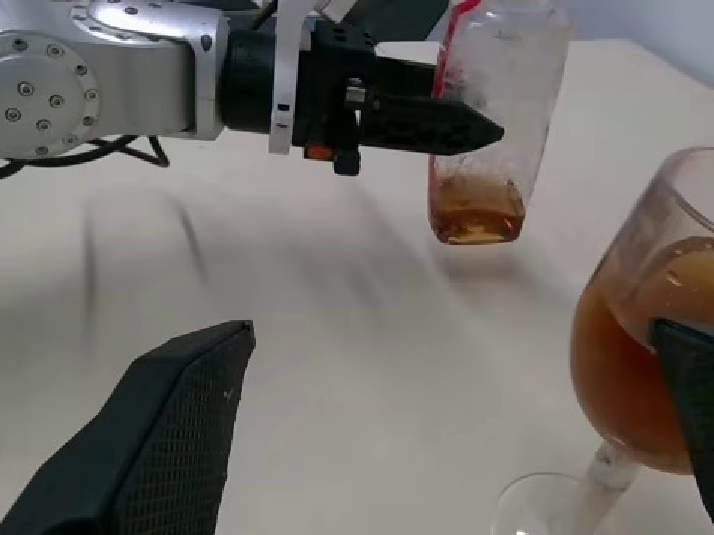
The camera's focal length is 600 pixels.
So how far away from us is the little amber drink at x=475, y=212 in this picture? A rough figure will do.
Close to 38cm.

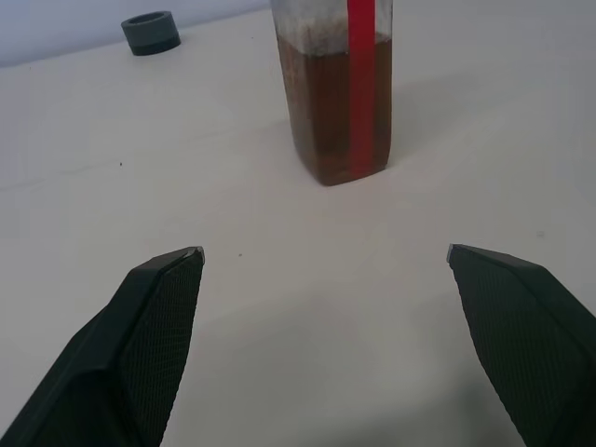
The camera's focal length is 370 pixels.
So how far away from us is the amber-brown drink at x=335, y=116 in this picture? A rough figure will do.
Close to 18cm.

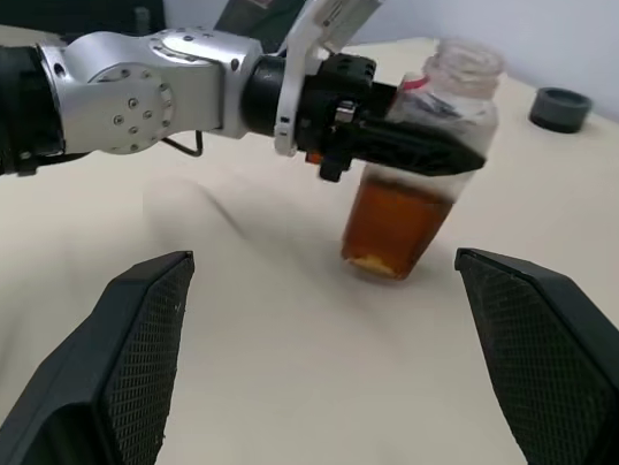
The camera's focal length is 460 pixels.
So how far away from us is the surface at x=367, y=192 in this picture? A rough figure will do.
Close to 30cm.

